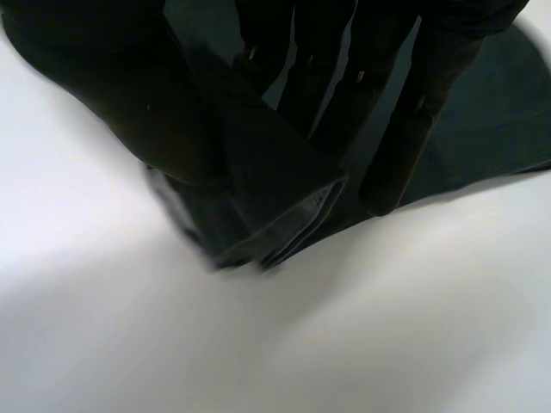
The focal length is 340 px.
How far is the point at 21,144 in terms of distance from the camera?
0.221 meters

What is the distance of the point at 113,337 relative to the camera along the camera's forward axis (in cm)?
19.7

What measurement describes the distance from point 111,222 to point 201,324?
0.086 metres

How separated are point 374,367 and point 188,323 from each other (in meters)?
0.118

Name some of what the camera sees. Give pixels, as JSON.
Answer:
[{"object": "shorts", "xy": [285, 212]}]

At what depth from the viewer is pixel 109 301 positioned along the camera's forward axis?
20.2 centimetres

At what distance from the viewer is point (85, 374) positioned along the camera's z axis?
19.0 centimetres

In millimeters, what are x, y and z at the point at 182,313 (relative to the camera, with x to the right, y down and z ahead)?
(-55, 67, 205)

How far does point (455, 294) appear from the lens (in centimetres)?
22.8

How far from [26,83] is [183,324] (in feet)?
0.651

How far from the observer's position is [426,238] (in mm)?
238

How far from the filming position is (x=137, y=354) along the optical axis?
19.6cm

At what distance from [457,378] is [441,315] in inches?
1.51

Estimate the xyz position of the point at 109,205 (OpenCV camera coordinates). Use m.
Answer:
(-0.105, 0.001, 0.217)

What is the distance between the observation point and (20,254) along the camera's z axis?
0.668ft
